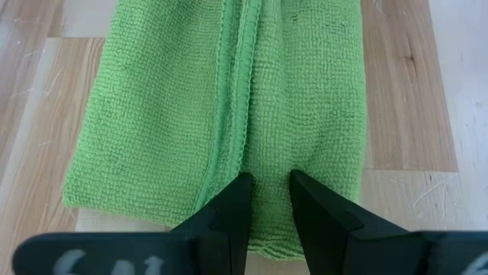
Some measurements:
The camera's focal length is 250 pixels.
(1) Within 5cm, is the end effector aimed at the folded lime green microfiber towel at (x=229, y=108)?
Solution: Yep
(2) Report the distance the folded lime green microfiber towel lies ahead of the fingertips along the gripper's heading. [cm] Round it.
Solution: 1cm
